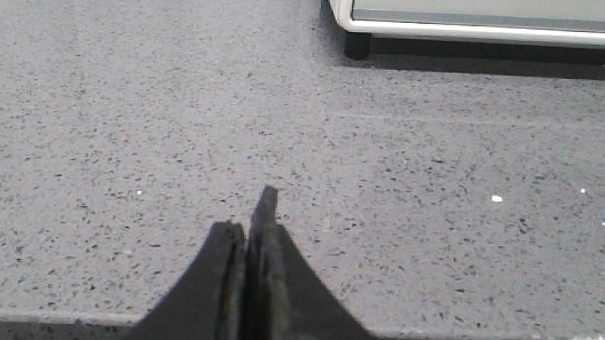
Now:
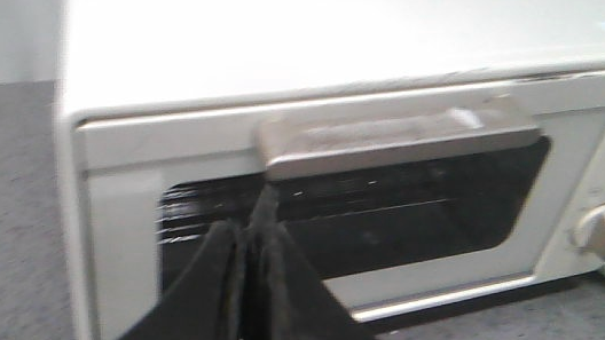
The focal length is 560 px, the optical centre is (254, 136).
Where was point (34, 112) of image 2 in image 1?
out of view
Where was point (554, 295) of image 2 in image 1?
out of view
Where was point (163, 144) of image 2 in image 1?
out of view
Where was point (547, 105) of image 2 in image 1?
out of view
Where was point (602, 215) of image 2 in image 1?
out of view
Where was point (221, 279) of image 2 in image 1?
on the gripper
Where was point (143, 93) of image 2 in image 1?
out of view
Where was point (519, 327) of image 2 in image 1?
out of view
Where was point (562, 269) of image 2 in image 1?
out of view
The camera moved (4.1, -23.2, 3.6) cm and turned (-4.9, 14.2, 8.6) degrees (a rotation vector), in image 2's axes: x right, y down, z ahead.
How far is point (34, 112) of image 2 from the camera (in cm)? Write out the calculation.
Match in image 1: out of view, so can't triangulate
Depth ≈ 59.0 cm
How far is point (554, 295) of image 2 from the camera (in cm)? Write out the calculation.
Match in image 1: out of view, so can't triangulate
Depth ≈ 41.9 cm
